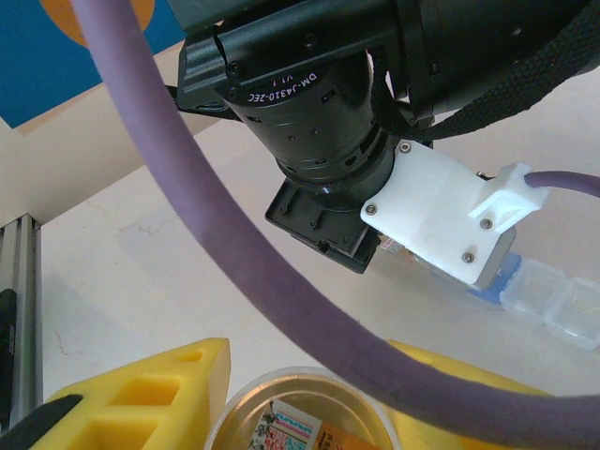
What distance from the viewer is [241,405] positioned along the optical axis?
0.285 ft

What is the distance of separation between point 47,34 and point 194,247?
0.409 meters

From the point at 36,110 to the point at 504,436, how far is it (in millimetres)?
710

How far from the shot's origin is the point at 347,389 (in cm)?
8.5

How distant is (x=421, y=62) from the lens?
0.384 ft

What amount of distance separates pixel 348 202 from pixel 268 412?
128mm

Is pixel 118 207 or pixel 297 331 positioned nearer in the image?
pixel 297 331

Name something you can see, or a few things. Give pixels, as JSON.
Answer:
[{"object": "round clear lid", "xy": [300, 417]}, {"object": "purple cable", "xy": [234, 244]}]

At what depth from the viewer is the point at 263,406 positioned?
0.085 m

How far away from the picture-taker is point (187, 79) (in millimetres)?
129

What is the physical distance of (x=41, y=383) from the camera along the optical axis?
352 mm

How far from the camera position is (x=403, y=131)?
0.444ft

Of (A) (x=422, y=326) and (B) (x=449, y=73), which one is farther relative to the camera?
(A) (x=422, y=326)

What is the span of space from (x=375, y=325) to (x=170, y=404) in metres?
0.243

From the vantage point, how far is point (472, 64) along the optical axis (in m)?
0.117

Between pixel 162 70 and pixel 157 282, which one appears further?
pixel 162 70

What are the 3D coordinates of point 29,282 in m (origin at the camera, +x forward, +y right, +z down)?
(0.478, -0.352, 0.076)

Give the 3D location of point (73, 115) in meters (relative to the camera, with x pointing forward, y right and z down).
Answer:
(0.600, -0.369, -0.179)
